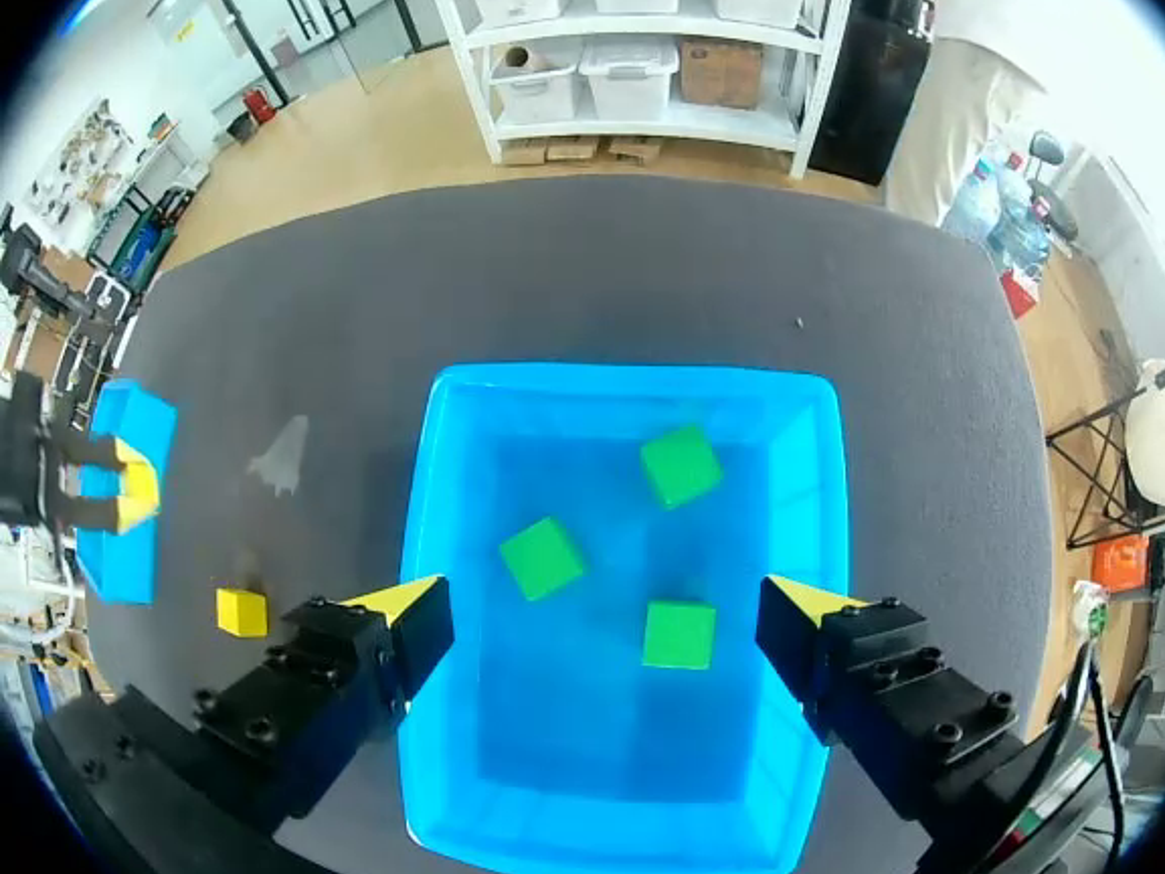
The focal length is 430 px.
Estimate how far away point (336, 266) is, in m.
0.30
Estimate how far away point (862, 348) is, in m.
0.24
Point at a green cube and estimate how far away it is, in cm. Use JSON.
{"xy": [541, 557], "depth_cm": 19.0}
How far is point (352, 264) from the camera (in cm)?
29.4
